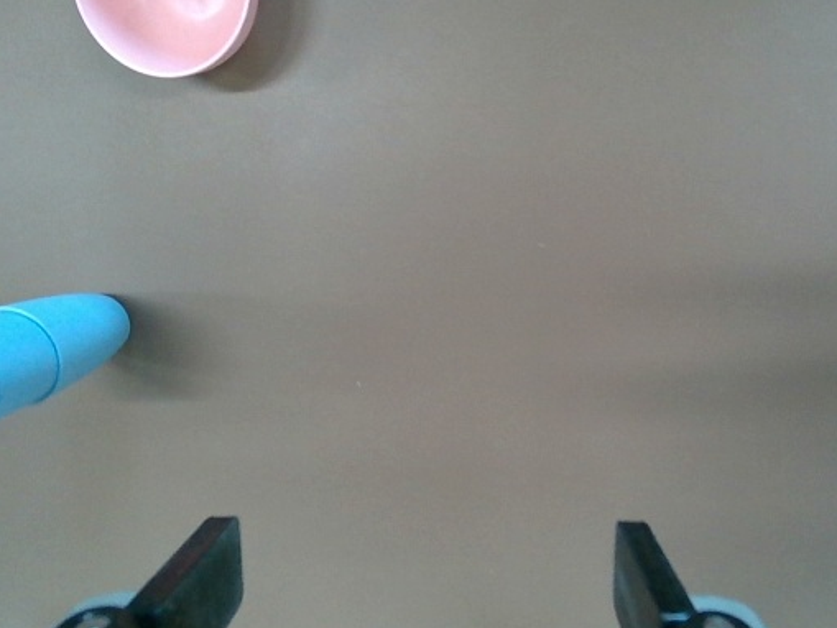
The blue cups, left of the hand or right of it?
I'd say left.
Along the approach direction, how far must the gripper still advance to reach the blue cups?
Around 11.4 inches forward.
